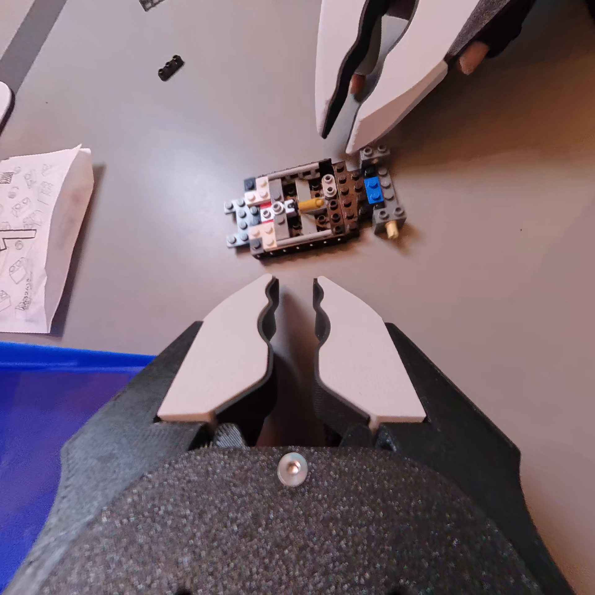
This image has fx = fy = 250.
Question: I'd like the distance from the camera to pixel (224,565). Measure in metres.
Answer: Around 0.038 metres

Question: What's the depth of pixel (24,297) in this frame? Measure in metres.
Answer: Around 0.181 metres

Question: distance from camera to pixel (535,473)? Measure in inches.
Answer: Around 4.4 inches

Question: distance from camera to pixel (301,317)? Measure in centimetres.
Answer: Around 14.6 centimetres

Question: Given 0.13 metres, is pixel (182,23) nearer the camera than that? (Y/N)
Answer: N

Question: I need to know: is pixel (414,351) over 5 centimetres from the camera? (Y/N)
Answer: Y

